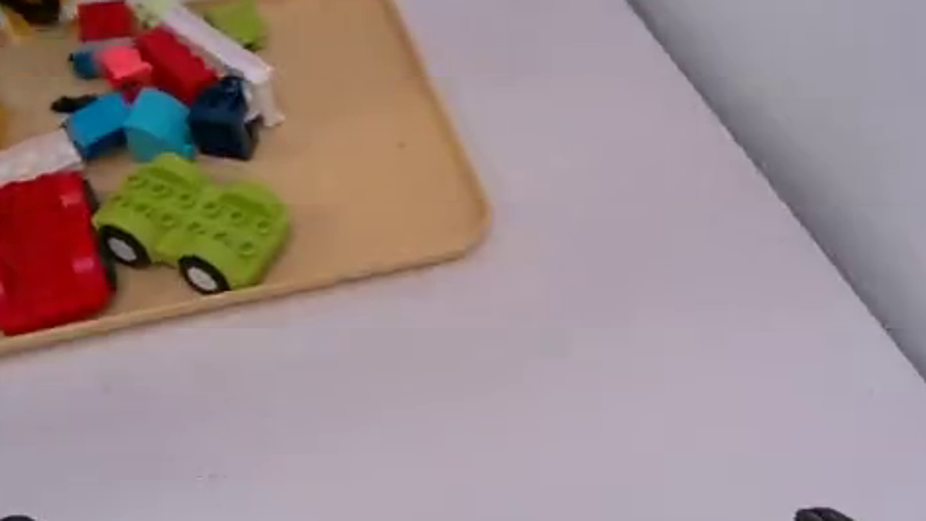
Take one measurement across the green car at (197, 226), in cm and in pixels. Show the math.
Actual size ≈ 9.6 cm
Edge pixels: (112, 195), (276, 256)
Size in pixels = √((276 − 112)² + (256 − 195)²) = 175 px
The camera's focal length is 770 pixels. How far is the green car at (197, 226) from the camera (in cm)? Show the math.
Depth = focal length × actual size ÷ size in pixels = 770 × 9.6 ÷ 175 = 42.2 cm
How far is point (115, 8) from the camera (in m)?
0.507
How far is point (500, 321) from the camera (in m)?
0.401
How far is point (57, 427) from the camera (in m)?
0.357
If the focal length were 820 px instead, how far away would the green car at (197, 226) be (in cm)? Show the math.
Depth = focal length × actual size ÷ size in pixels = 820 × 9.6 ÷ 175 = 45.0 cm
